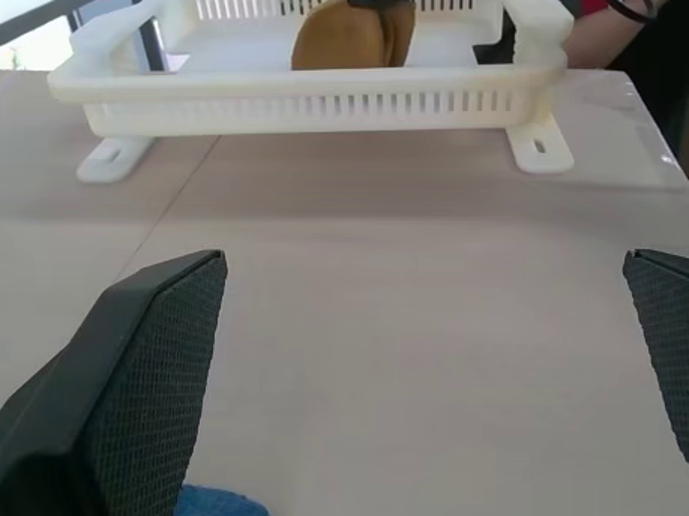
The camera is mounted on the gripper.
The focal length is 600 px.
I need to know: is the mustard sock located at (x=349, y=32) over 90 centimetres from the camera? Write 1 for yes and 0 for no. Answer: 0
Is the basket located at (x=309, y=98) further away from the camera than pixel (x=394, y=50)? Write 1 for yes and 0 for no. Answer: 0
